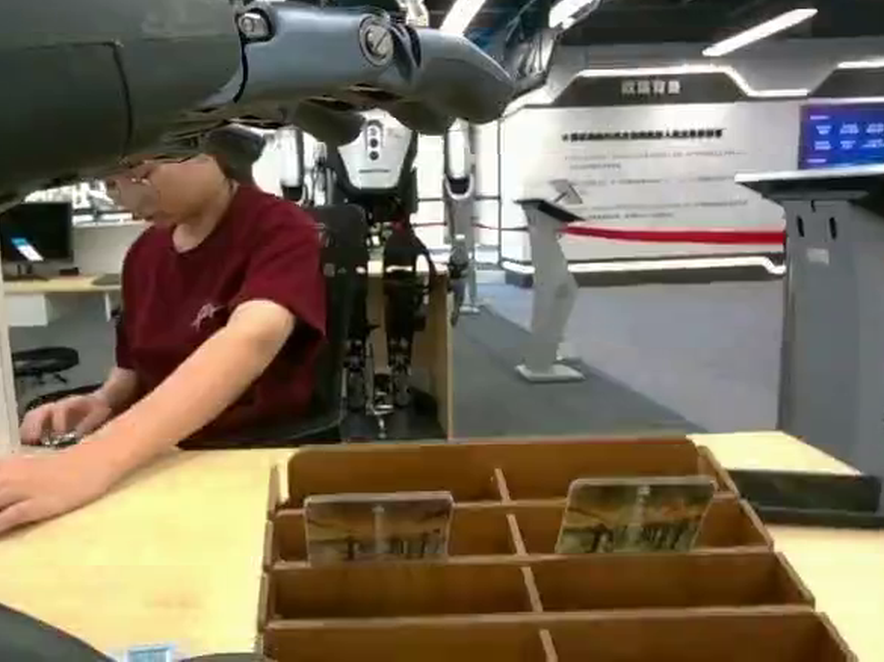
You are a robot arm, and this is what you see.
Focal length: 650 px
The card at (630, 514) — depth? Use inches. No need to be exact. 9 in
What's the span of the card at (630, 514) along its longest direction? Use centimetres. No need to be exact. 5 cm
